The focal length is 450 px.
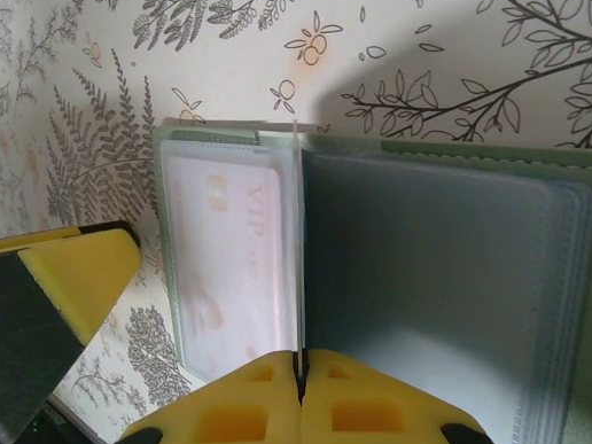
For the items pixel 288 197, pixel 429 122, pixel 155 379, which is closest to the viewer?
pixel 429 122

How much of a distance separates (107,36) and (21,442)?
1.072ft

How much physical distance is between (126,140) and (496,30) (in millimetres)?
159

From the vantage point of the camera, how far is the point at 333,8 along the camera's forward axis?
11.1 centimetres

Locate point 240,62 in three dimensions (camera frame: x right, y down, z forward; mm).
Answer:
(-17, -50, 138)

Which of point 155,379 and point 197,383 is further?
point 155,379

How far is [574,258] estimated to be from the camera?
8.6 cm

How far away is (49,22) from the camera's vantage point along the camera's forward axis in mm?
225

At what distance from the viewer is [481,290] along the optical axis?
98mm

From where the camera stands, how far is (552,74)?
8.2 cm

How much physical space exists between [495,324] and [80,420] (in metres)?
0.344

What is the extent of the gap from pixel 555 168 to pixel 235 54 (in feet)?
0.318

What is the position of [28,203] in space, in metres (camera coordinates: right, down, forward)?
(-0.189, -0.013, 0.313)

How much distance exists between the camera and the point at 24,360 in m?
0.135

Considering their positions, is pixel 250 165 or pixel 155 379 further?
pixel 155 379

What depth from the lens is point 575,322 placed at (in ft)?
0.289

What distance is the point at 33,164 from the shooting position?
288mm

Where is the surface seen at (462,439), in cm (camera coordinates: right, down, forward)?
(2.2, 2.9, 6.1)

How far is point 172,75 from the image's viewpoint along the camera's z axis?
0.536 feet

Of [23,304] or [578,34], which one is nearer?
[578,34]

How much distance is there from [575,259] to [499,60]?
42mm

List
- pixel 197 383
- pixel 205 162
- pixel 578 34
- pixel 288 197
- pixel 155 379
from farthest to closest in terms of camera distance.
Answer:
pixel 155 379 > pixel 197 383 > pixel 205 162 > pixel 288 197 > pixel 578 34

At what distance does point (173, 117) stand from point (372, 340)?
0.357ft
